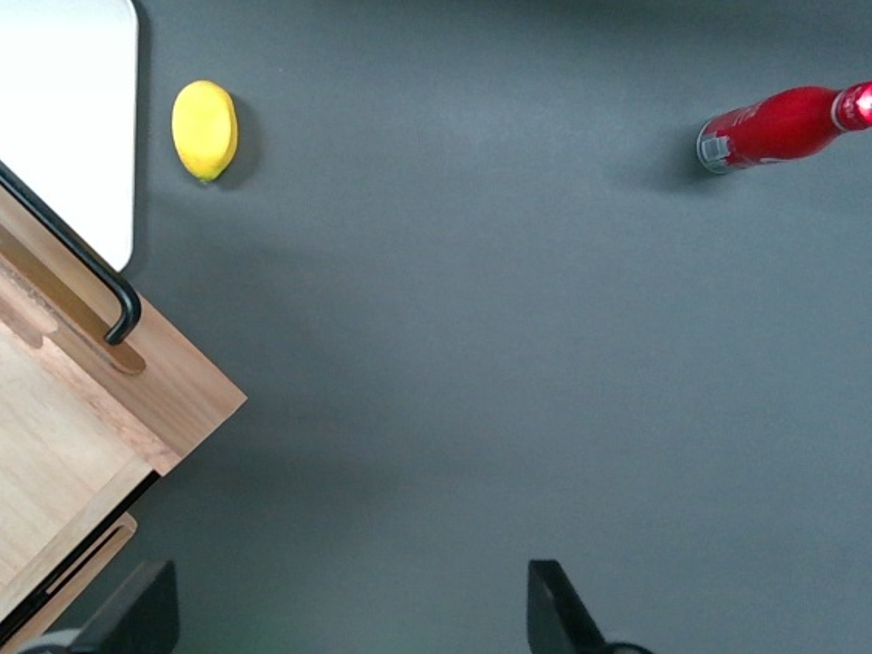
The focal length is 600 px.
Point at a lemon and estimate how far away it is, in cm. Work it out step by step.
Position in the image: (206, 126)
Opposite edges: (205, 81), (205, 182)
Span in pixels = 182 - 81 = 101 px
Real span ≈ 8.6 cm
Distance = focal length * real span / span in pixels = 600 * 8.6 / 101 = 51.1 cm
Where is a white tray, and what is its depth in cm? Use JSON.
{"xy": [33, 70], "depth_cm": 54.9}
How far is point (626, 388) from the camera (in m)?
0.61
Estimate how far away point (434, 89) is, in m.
0.55
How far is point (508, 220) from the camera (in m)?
0.57
